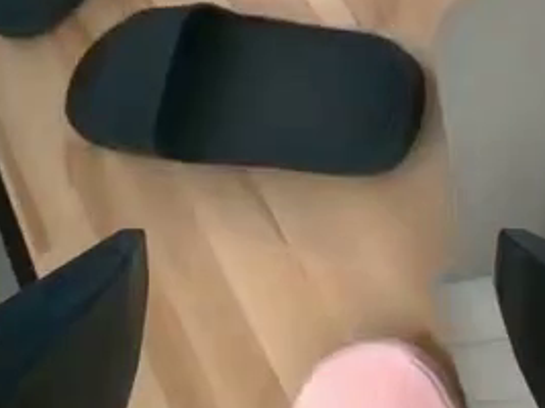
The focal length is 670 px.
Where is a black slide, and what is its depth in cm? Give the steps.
Position in the image: (219, 86)
Edge pixels: (235, 163), (259, 16)
Size in pixels = √((259 − 235)² + (163 − 16)²) = 149 px
Real size ≈ 8.4 cm
Distance = focal length × real size / size in pixels = 670 × 8.4 / 149 = 37.8 cm
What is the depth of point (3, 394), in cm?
6.0
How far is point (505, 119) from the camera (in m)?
0.321
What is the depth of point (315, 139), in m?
0.348
